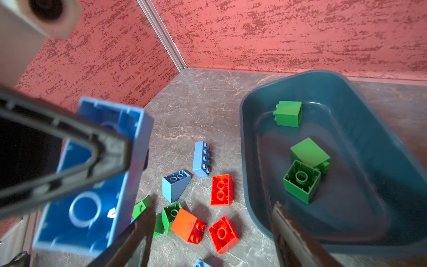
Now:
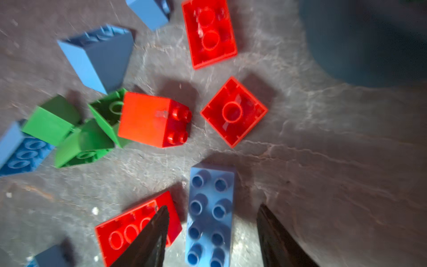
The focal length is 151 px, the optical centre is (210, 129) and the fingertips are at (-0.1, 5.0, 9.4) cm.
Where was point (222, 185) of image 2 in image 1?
out of view
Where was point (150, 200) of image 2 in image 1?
out of view
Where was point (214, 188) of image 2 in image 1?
out of view
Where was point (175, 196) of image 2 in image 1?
out of view
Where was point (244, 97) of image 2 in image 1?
[228, 227]
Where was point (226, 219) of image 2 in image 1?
out of view
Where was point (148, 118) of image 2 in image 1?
[185, 224]
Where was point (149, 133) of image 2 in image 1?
[183, 232]
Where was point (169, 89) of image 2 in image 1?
[199, 209]
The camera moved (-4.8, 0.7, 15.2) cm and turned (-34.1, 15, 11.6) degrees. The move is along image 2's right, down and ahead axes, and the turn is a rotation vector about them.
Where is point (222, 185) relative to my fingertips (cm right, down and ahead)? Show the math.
Same point in image 1: out of view, so can't triangulate
Depth by eye ~ 10.1 cm
Right of the camera ~ 0.8 cm
Down from the camera ~ 3.5 cm
From the fingertips = (right, down, depth) - fingertips = (0.8, 3.5, 10.1) - (-0.1, 5.0, 9.4) = (0.9, -1.5, 0.7) cm
Between the fingers? maybe
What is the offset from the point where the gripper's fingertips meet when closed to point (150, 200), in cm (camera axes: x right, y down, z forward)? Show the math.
Same point in image 1: out of view, so can't triangulate
Depth by eye ~ 11.2 cm
Right of the camera ~ -4.5 cm
Down from the camera ~ 5.0 cm
From the fingertips = (right, down, depth) - fingertips = (-4.5, 5.0, 11.2) - (-0.1, 5.0, 9.4) = (-4.4, 0.0, 1.8) cm
Between the fingers? no
